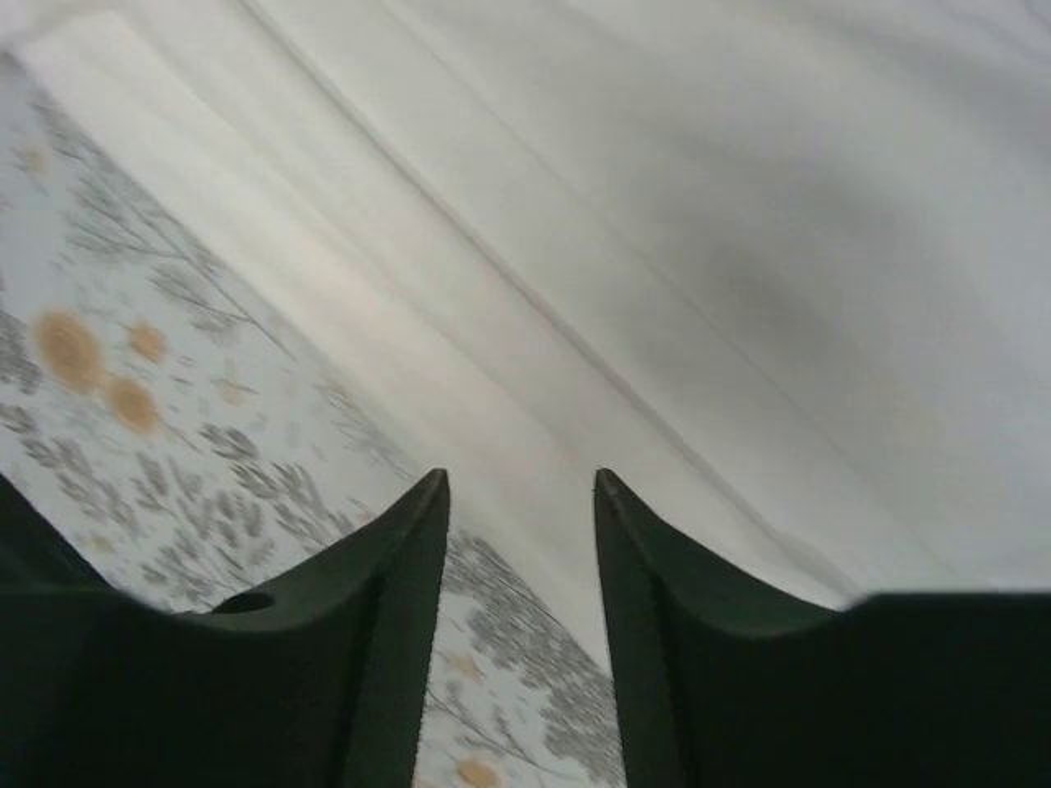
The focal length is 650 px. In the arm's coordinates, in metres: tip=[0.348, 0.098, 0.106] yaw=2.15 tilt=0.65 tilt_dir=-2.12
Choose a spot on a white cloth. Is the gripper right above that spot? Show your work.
White cloth: pixel (716, 250)
Going straight down, the gripper lands at: (602, 385)
Gap right in the image ≈ 0.035 m
Gap up in the image ≈ 0.049 m
Image right, in the arm's axes = (cos(yaw), sin(yaw)) = (cos(2.15), sin(2.15)) = (-0.547, 0.837)
Image up, in the arm's axes = (-sin(yaw), cos(yaw)) = (-0.837, -0.547)
Move = gap right × image right + gap up × image up = 0.035 × (-0.547, 0.837) + 0.049 × (-0.837, -0.547) = (-0.060, 0.002) m
Target = tip + move = (0.348, 0.098) + (-0.060, 0.002) = (0.288, 0.100) m
Length of the move = √((-0.060)² + 0.002²) = 0.060 m
Lined up (within 0.02 m)? 0.060 ≥ 0.02, so no
